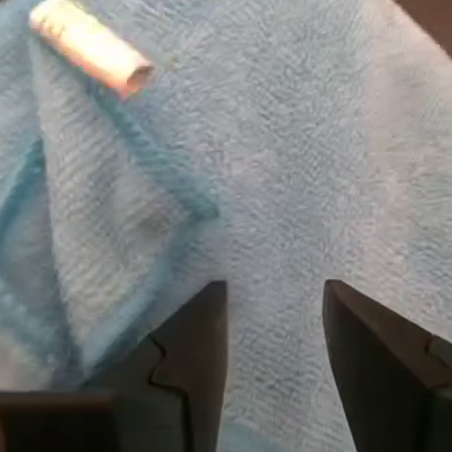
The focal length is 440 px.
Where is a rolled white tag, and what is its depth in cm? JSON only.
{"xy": [91, 46], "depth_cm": 9.4}
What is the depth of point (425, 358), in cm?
6.6
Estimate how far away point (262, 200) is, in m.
0.12
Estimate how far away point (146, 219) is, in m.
0.10
